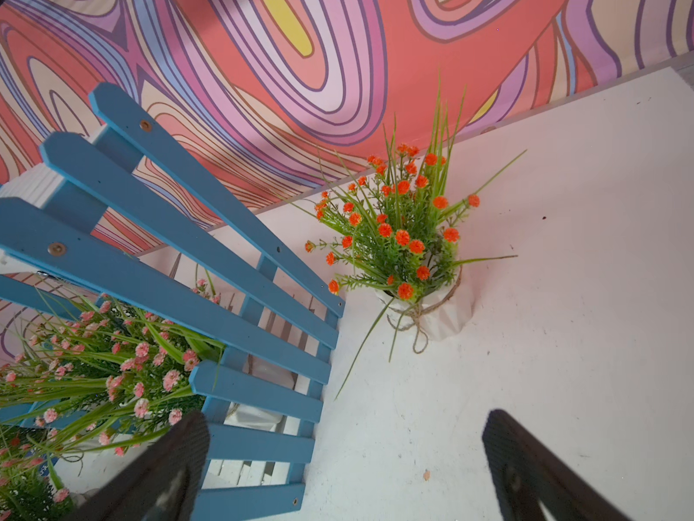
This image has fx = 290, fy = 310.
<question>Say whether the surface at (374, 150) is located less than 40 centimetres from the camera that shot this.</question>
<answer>no</answer>
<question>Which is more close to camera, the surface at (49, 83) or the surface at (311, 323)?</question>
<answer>the surface at (311, 323)</answer>
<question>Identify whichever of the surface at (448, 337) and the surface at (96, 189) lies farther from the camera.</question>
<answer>the surface at (448, 337)</answer>
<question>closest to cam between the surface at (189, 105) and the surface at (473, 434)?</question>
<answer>the surface at (473, 434)</answer>
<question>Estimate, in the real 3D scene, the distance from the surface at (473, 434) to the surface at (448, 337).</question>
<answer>about 8.3 centimetres</answer>
